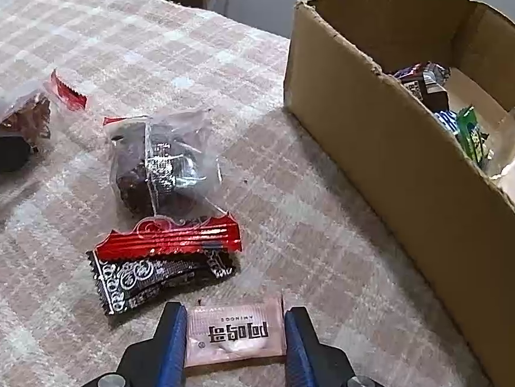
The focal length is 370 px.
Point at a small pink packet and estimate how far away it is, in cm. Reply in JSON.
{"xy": [221, 334], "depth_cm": 12.2}
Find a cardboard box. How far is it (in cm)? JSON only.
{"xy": [460, 221], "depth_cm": 10.1}
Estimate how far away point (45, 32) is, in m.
0.245
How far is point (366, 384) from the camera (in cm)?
7.6
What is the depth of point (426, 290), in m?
0.133
